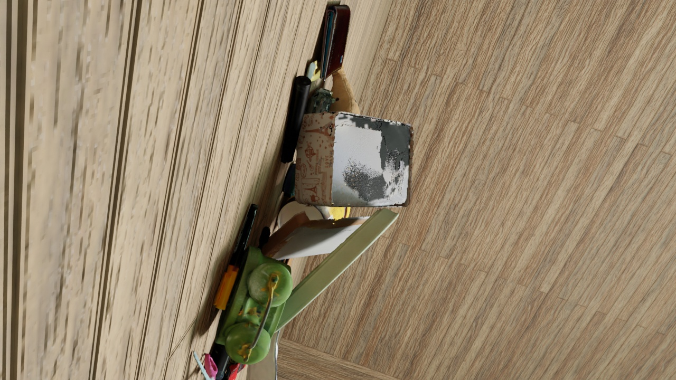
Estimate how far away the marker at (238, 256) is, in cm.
55.0
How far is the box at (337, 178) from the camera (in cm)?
72.4
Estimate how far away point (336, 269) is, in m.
0.64
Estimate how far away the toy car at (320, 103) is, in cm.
76.0
